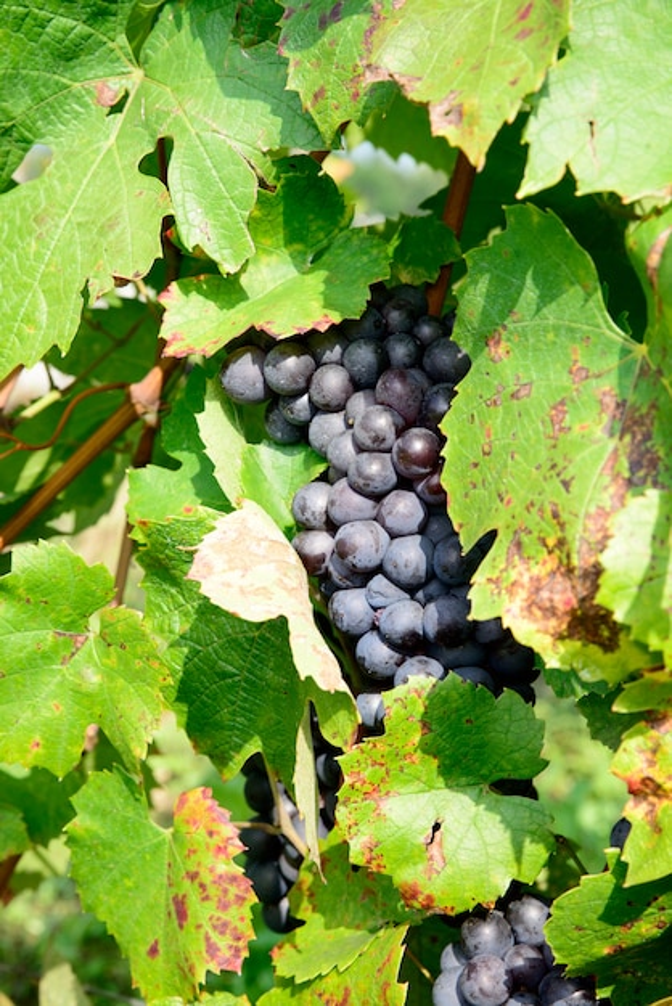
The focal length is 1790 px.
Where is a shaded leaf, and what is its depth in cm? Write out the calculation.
Location: (446, 796)
Endpoints: (442, 911), (450, 675)
Size in the image = √((450 - 442)² + (911 - 675)²) = 236 px
True size ≈ 7.3 cm
Distance from the camera = focal length × true size / size in the image = 1790 × 7.3 / 236 = 55.4 cm
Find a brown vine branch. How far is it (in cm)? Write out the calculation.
Location: (454, 222)
Endpoints: (434, 314), (465, 156)
Size in the image = √((465 - 434)² + (314 - 156)²) = 161 px
True size ≈ 5.6 cm
Distance from the camera = focal length × true size / size in the image = 1790 × 5.6 / 161 = 62.3 cm
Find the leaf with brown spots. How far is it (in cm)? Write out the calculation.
Location: (550, 441)
Endpoints: (531, 206), (566, 666)
Size in the image = √((566 - 531)² + (666 - 206)²) = 461 px
True size ≈ 13.2 cm
Distance from the camera = focal length × true size / size in the image = 1790 × 13.2 / 461 = 51.3 cm
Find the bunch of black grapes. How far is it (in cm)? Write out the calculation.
Location: (381, 492)
Endpoints: (336, 325), (433, 675)
Size in the image = √((433 - 336)² + (675 - 325)²) = 363 px
True size ≈ 11.6 cm
Distance from the camera = focal length × true size / size in the image = 1790 × 11.6 / 363 = 57.2 cm
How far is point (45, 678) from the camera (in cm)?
62.7
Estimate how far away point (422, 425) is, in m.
0.570
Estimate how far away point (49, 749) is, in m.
0.624
